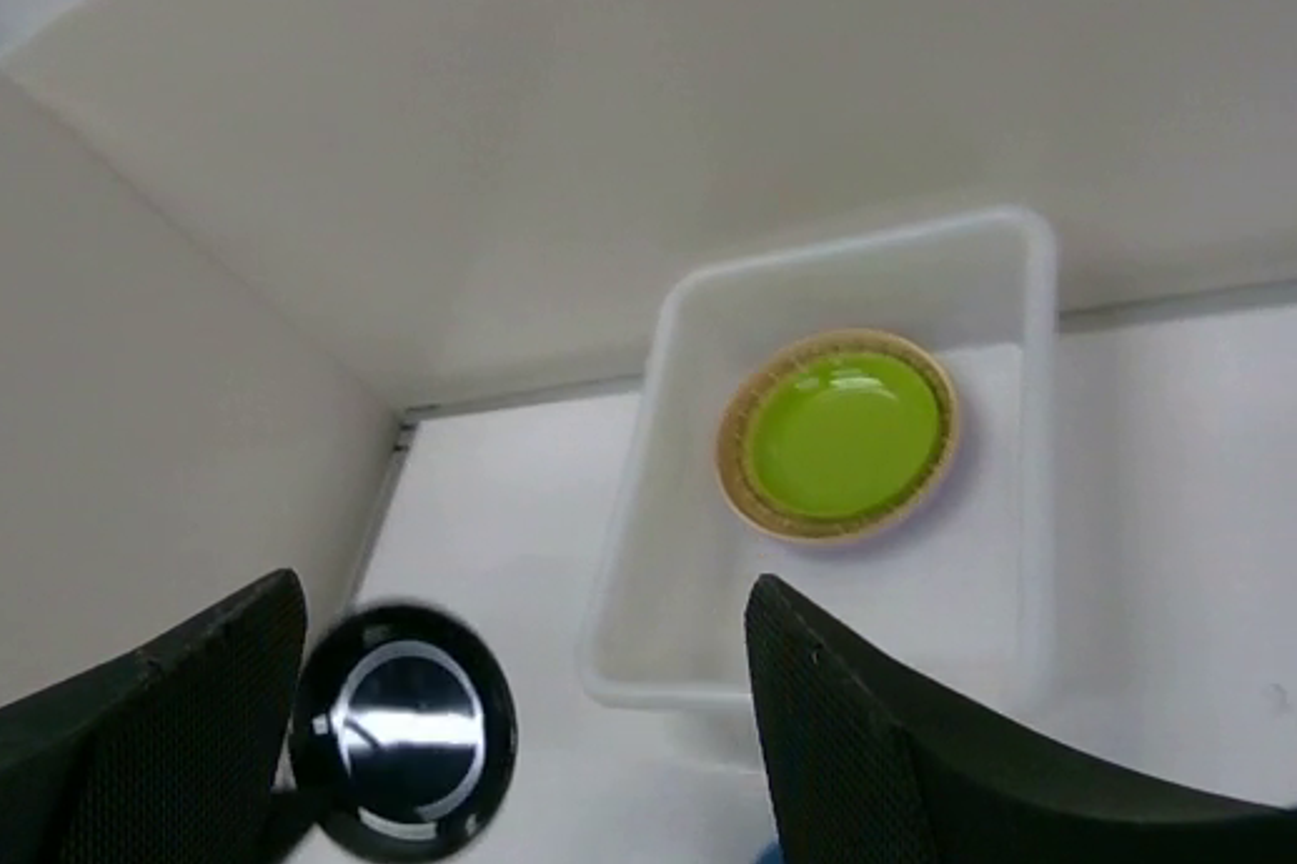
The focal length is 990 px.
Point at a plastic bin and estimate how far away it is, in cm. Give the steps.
Location: (947, 587)
Endpoints: (629, 456), (1050, 462)
Apparent span = sqrt((1050 - 629)^2 + (462 - 456)^2) = 421 px
Real span: about 30.4 cm
Depth = focal length * real span / apparent span = 990 * 30.4 / 421 = 71.5 cm
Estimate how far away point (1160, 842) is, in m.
0.045
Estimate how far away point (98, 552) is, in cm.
89.3
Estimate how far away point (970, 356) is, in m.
0.803
